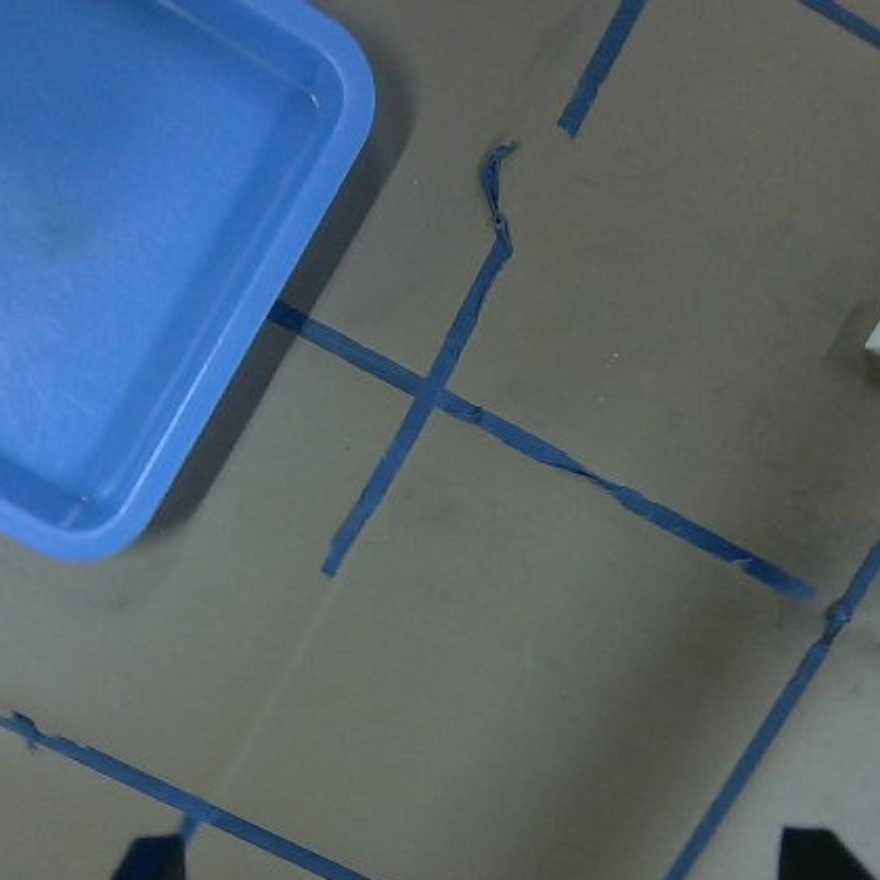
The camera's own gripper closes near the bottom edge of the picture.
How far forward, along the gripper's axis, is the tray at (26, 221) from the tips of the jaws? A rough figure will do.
12 inches.
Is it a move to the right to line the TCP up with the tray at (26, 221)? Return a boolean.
False
